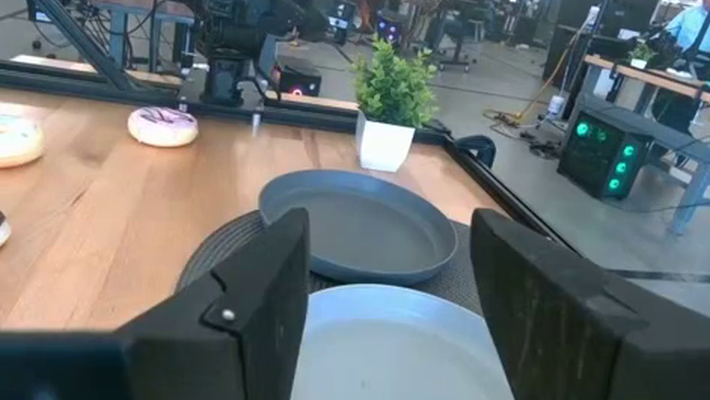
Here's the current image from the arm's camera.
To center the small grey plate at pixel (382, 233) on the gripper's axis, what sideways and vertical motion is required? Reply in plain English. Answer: Shift 0.036 m to the right and 0.192 m down.
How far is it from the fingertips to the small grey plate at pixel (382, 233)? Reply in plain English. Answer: 0.395 m from the fingertips.
